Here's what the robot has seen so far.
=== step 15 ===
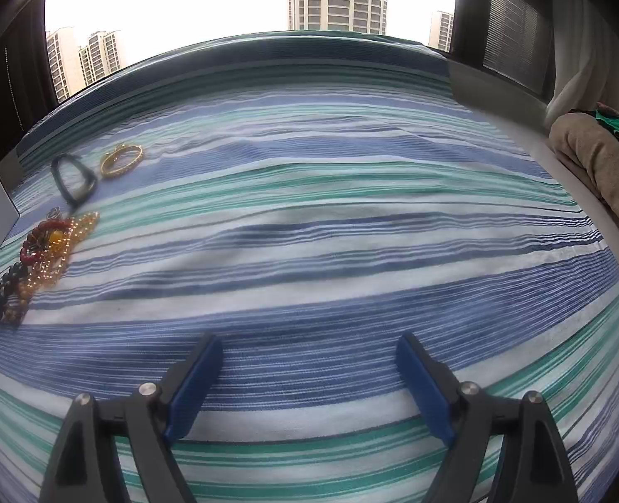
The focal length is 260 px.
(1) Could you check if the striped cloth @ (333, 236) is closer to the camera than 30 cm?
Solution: yes
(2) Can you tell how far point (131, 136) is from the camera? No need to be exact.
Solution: It's about 32 cm away.
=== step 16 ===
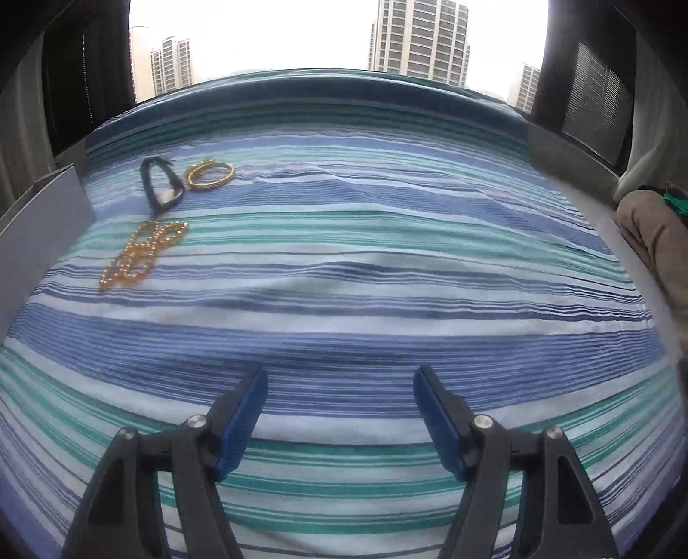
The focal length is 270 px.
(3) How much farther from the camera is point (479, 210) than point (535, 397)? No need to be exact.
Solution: 13 cm.
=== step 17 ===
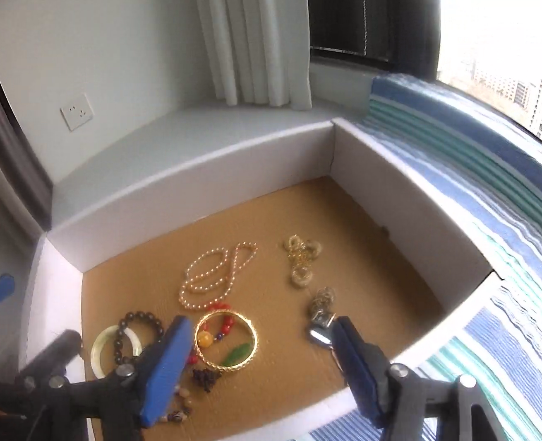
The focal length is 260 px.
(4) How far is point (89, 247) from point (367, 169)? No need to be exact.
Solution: Estimated: 37 cm.
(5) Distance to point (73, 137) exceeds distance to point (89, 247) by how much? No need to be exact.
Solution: Approximately 28 cm.
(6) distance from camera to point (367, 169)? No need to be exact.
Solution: It's 28 cm away.
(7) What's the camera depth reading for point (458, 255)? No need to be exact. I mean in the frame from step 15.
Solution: 15 cm or so.
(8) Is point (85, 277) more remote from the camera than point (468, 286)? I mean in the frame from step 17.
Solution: yes
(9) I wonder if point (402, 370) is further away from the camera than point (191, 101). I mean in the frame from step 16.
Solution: no
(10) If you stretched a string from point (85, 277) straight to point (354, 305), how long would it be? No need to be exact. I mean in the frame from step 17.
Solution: About 33 cm, straight-line.
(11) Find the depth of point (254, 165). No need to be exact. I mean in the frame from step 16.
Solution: 31 cm.
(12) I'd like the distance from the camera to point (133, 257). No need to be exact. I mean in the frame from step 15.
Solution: It's 15 cm away.
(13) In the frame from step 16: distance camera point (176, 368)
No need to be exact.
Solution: 13 cm from the camera.
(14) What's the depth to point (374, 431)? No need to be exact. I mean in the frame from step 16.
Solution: The depth is 12 cm.
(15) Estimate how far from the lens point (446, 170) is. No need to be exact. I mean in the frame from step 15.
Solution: Depth: 22 cm.
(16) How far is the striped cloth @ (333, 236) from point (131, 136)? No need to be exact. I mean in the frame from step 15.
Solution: About 40 cm, straight-line.
